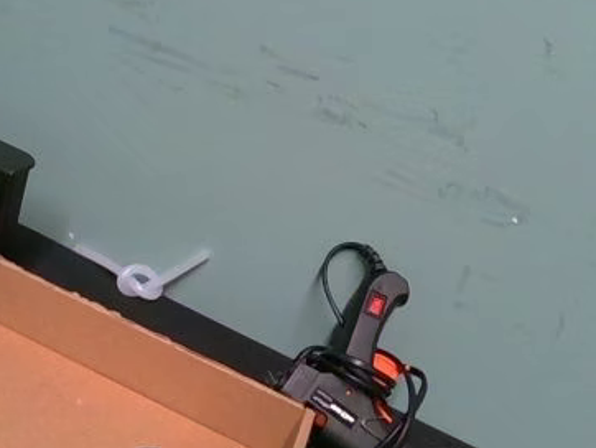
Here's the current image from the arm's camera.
[request] What is the range offset of the surface at (287,154) behind the surface at (68,409)? [cm]
[reply] About 8.0 cm
[request] I'd like the distance from the camera to the surface at (302,443). [cm]
[reply] About 30.8 cm
[request] depth of the surface at (433,9)
[cm]
[reply] About 35.6 cm
[request] What's the camera's distance to the surface at (83,348)? [cm]
[reply] About 35.0 cm
[request] Camera-wise, the surface at (404,32) or the surface at (58,104), which is closer?
[reply] The surface at (404,32)
